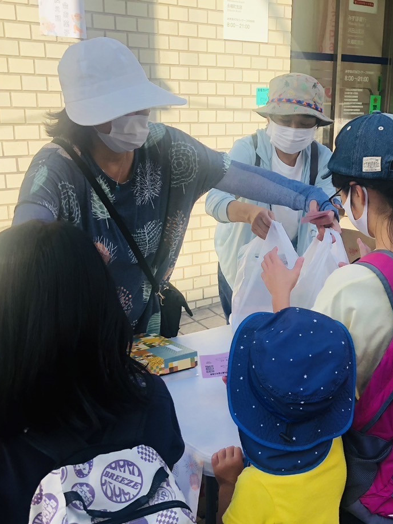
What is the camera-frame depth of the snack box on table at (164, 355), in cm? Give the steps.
Edges: (132, 345), (197, 365)
Real size across the line of sight ≈ 23.1 cm
Size in the image = √((197 - 132)² + (365 - 345)²) = 68 px
Focal length ≈ 570 px
Distance = focal length × real size / size in the image = 570 × 23.1 / 68 = 193.6 cm
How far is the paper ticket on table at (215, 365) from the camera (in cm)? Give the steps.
Edges: (199, 364), (228, 364)
Real size across the line of sight ≈ 9.6 cm
Size in the image = 228 - 199 = 29 px
Distance = focal length × real size / size in the image = 570 × 9.6 / 29 = 188.7 cm
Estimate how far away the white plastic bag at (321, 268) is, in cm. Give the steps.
Edges: (341, 238), (289, 304)
Real size across the line of sight ≈ 28.8 cm
Size in the image = √((341 - 289)² + (304 - 238)²) = 84 px
Distance = focal length × real size / size in the image = 570 × 28.8 / 84 = 195.4 cm
